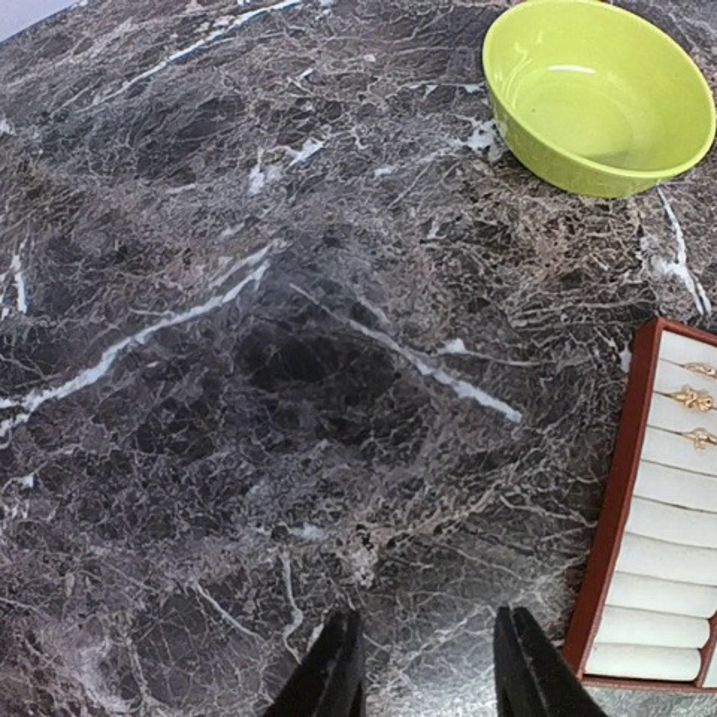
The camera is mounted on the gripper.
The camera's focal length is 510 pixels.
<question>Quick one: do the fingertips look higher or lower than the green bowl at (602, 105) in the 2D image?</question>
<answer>lower</answer>
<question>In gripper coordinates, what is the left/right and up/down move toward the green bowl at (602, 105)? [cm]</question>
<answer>9.4 right, then 11.4 up</answer>
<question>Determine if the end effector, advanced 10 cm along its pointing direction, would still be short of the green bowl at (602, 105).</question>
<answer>yes</answer>
